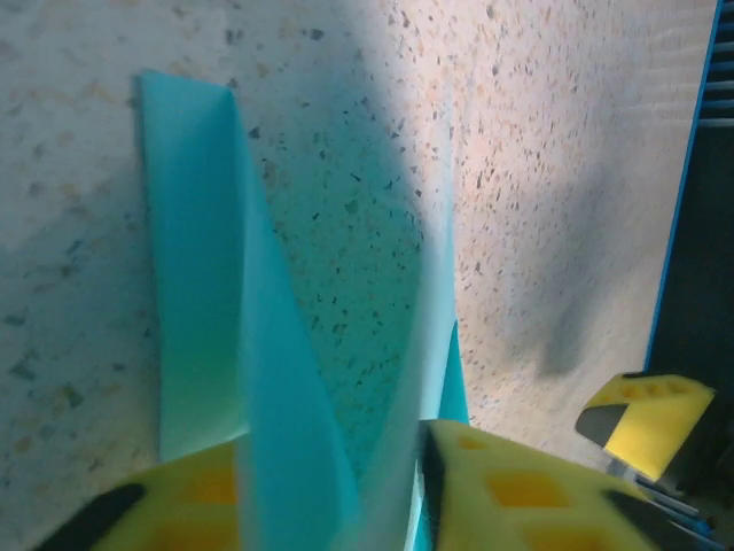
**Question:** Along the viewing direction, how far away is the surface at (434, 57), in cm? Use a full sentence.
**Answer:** The distance between the lens and the surface at (434, 57) is 12.4 cm.

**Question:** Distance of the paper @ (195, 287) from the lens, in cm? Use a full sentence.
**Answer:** The camera is separated from the paper @ (195, 287) by 8.6 cm.

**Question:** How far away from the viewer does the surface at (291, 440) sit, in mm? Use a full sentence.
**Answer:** The camera is separated from the surface at (291, 440) by 78 mm.

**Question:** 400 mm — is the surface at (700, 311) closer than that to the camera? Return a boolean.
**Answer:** False

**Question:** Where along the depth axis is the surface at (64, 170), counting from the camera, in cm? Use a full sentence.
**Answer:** In camera coordinates, the surface at (64, 170) has a depth of 6.7 cm.

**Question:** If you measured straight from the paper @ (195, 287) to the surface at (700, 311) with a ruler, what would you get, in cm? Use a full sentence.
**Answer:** In the real scene, the paper @ (195, 287) and the surface at (700, 311) are separated by 62.1 cm, point to point.

